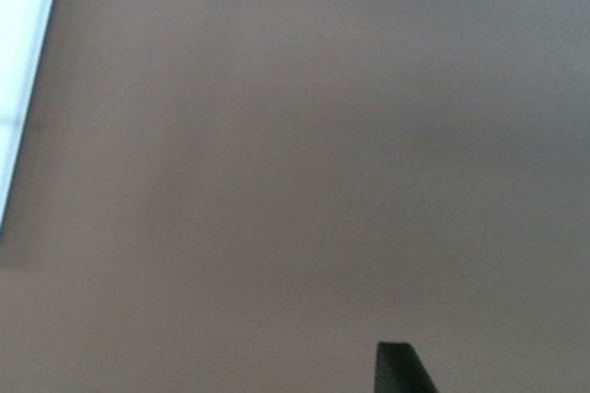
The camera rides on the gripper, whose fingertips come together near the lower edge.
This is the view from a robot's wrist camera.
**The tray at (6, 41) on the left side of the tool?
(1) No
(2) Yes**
(2) Yes

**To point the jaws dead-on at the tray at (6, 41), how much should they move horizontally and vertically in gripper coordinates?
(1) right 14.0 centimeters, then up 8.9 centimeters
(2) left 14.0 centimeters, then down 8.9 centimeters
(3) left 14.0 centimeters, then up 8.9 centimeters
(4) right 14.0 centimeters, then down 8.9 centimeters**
(3) left 14.0 centimeters, then up 8.9 centimeters

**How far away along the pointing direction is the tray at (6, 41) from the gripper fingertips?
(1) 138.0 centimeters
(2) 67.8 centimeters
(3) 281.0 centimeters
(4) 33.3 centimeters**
(4) 33.3 centimeters

